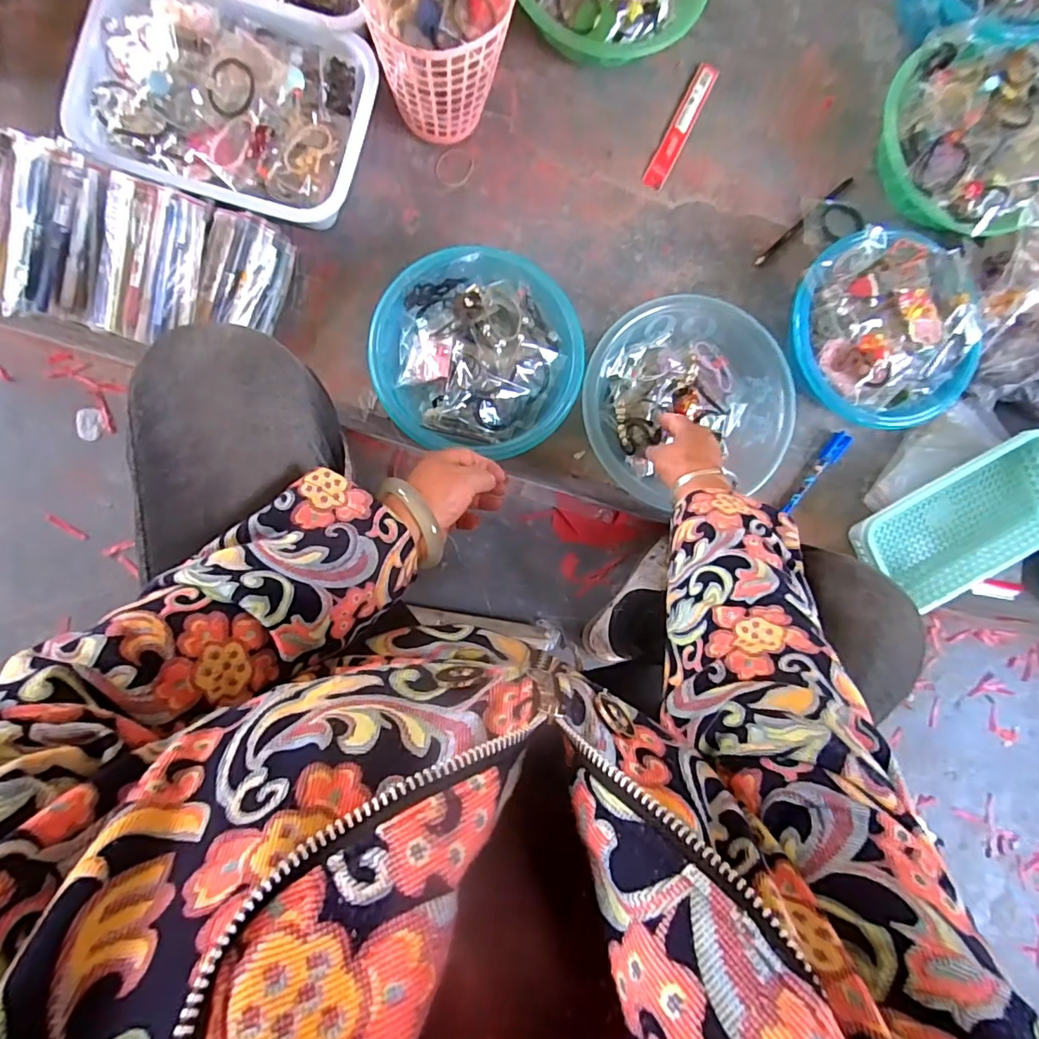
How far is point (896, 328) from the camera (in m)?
0.617
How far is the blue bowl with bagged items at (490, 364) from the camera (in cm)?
61.2
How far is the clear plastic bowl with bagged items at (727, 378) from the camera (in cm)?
63.5
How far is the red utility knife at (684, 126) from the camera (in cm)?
68.2
